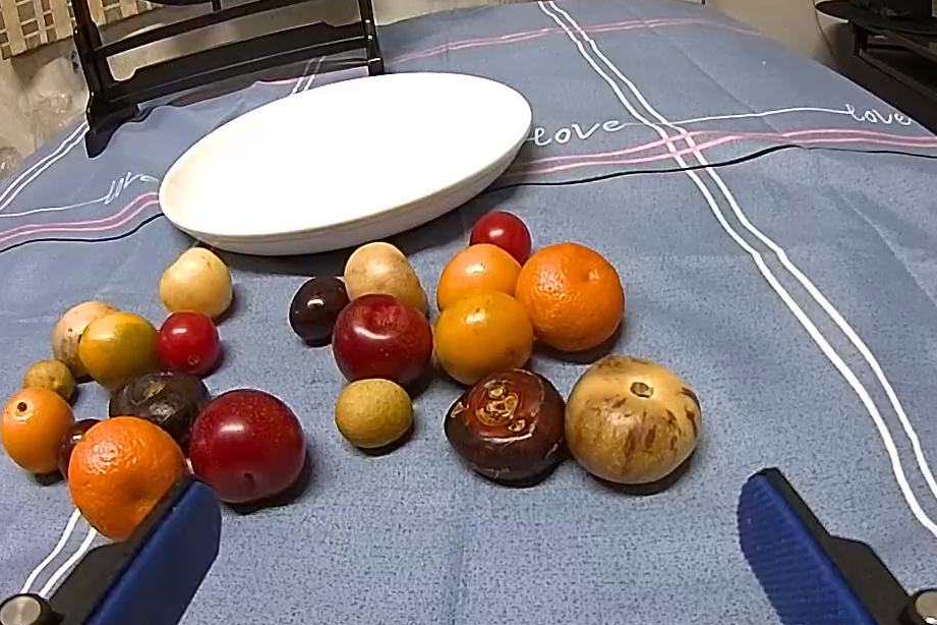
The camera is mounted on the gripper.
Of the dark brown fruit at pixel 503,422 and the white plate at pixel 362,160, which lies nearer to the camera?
dark brown fruit
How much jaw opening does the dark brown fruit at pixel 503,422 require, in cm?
4
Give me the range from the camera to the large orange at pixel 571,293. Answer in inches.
10
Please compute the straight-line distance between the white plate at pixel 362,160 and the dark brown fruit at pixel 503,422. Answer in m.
0.28
